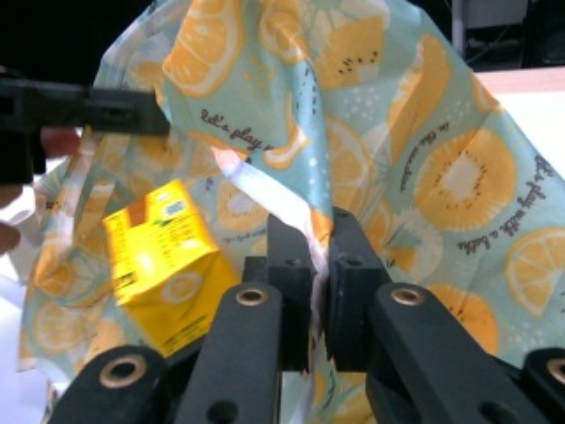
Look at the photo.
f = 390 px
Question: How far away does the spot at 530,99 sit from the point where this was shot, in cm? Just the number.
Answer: 33.5

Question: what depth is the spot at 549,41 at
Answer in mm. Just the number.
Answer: 891

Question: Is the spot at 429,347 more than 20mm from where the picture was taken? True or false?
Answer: true

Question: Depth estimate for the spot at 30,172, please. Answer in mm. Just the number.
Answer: 180

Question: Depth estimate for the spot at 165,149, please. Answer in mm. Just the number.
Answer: 199

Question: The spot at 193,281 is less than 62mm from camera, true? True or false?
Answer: false

